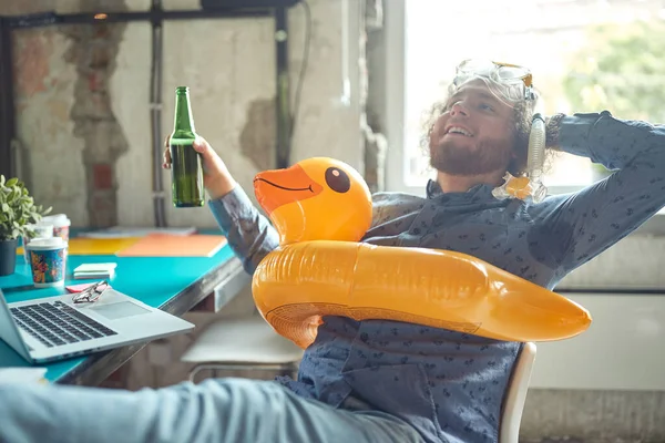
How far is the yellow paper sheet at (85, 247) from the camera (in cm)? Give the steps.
Edge pixels: (18, 247), (130, 245)
True size ≈ 35.7 cm
Apparent size = √((130 − 18)² + (247 − 245)²) = 112 px
Focal length ≈ 610 px
Depth = focal length × true size ÷ apparent size = 610 × 35.7 ÷ 112 = 194.4 cm
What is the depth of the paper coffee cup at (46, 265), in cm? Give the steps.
Edge pixels: (46, 238), (46, 287)
True size ≈ 11.3 cm
Apparent size = 287 − 238 = 49 px
Depth = focal length × true size ÷ apparent size = 610 × 11.3 ÷ 49 = 140.7 cm
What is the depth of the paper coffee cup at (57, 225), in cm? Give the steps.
Edge pixels: (41, 221), (70, 222)
True size ≈ 8.4 cm
Apparent size = √((70 − 41)² + (222 − 221)²) = 29 px
Depth = focal length × true size ÷ apparent size = 610 × 8.4 ÷ 29 = 176.7 cm
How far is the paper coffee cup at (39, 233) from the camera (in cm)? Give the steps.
Edge pixels: (52, 224), (24, 255)
True size ≈ 11.5 cm
Apparent size = √((52 − 24)² + (255 − 224)²) = 42 px
Depth = focal length × true size ÷ apparent size = 610 × 11.5 ÷ 42 = 167.0 cm
